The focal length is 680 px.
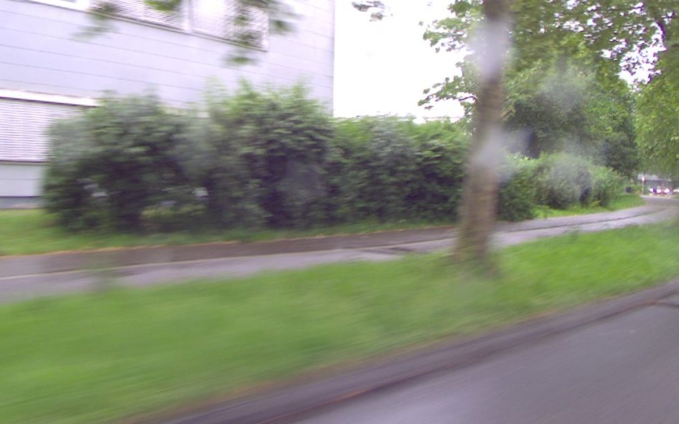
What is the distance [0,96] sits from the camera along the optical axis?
62.6ft

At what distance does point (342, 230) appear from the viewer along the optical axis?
17.7m

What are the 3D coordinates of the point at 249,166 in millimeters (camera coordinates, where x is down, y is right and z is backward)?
(-1052, -2149, -16029)

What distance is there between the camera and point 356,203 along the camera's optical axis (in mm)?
18889

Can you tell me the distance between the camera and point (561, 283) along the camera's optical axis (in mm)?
9490

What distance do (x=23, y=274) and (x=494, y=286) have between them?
637cm

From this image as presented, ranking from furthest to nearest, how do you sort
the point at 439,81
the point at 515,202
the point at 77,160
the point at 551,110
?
the point at 551,110 → the point at 439,81 → the point at 515,202 → the point at 77,160

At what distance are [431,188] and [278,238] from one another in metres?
7.78

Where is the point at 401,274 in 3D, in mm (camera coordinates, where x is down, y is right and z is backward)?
(822, 844, -9636)

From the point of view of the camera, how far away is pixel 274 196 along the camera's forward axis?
686 inches

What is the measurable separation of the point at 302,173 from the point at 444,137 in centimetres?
651

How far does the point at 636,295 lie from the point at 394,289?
3.64 metres

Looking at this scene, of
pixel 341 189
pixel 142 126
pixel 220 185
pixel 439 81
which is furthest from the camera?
pixel 439 81

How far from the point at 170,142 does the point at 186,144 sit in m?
0.38

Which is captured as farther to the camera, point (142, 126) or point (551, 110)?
point (551, 110)

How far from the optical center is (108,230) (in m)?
13.3

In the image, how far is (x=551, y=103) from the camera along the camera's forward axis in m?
46.4

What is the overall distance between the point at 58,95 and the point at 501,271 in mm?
15757

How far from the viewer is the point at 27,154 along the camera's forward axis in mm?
19811

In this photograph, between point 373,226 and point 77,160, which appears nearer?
point 77,160

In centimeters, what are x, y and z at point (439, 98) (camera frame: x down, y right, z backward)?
(-586, 525, -3707)

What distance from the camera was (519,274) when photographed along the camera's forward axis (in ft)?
33.0

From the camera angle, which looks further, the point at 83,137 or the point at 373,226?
the point at 373,226
